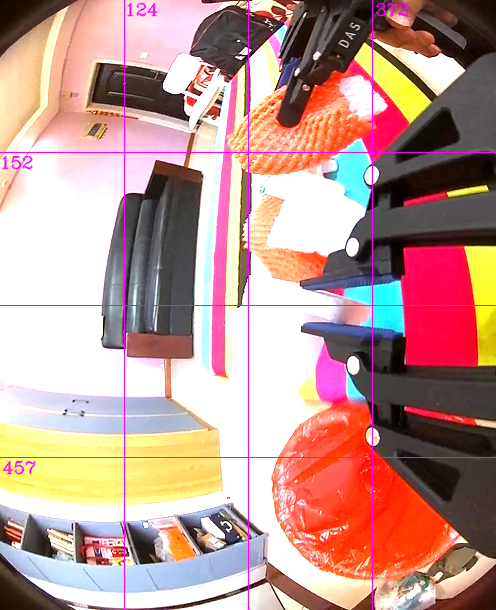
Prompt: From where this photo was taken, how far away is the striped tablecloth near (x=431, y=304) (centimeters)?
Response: 14.9

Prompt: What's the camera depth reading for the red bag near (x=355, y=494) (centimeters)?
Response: 26.9

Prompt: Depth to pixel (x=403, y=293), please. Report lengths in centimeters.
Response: 17.2

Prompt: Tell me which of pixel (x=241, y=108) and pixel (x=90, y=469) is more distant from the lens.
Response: pixel (x=90, y=469)

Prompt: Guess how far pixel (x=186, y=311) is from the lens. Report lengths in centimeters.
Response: 180.4

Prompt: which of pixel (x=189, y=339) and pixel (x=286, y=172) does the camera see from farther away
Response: pixel (x=189, y=339)

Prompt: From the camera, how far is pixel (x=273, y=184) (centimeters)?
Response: 25.1

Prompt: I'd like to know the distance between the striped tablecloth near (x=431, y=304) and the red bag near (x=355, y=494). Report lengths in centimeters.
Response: 34.1

